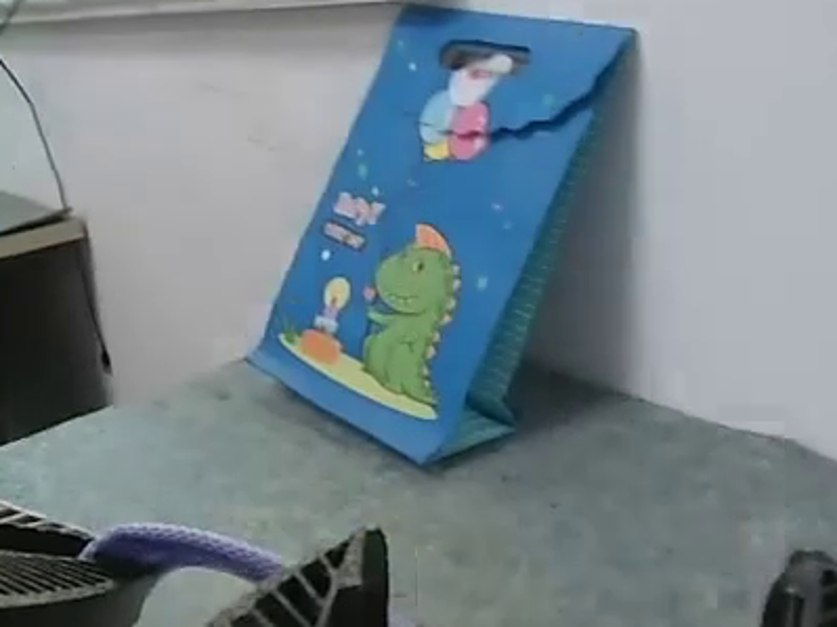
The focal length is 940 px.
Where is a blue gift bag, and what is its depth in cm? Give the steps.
Position in the image: (399, 319)
Edges: (368, 433), (497, 14)
Apparent size = √((497 - 368)² + (433 - 14)²) = 438 px
Real size ≈ 26.2 cm
Depth = focal length · real size / apparent size = 940 · 26.2 / 438 = 56.2 cm
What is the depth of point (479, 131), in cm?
56.0
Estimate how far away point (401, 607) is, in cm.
42.1
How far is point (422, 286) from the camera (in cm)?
56.1
